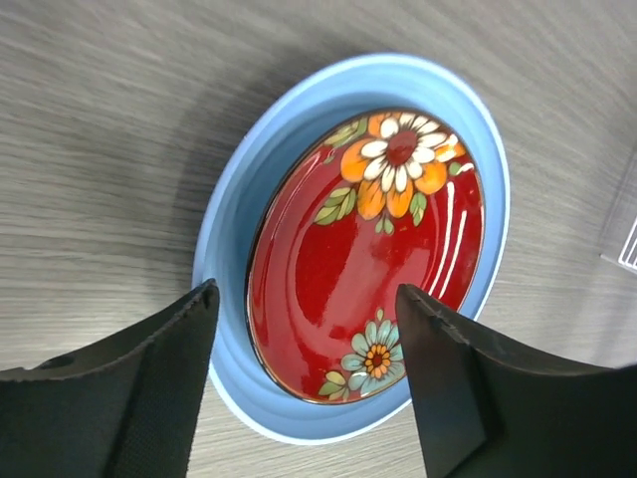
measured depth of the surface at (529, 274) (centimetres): 33.9
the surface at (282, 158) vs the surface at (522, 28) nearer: surface at (282, 158)
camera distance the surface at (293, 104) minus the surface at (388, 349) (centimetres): -8.6
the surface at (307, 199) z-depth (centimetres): 17.4
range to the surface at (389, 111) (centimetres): 17.6
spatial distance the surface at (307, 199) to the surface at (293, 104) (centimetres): 4.3
